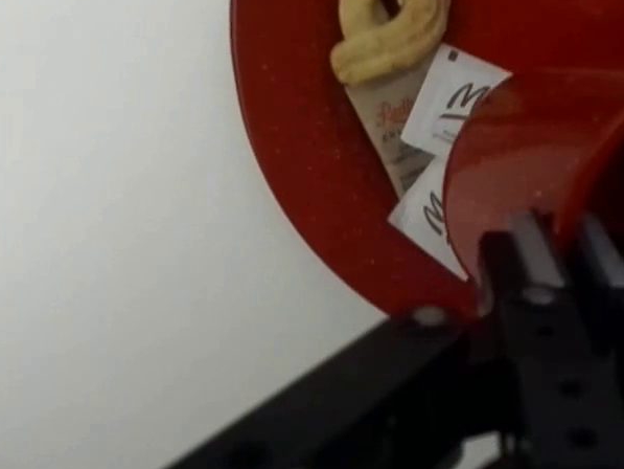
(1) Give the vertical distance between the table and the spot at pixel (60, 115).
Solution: 0 mm
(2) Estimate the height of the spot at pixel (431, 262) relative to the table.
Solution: 25 mm
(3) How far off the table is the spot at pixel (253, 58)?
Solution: 28 mm
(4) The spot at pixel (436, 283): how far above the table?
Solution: 26 mm
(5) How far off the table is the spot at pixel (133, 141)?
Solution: 0 mm
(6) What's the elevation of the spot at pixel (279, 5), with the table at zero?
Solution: 24 mm
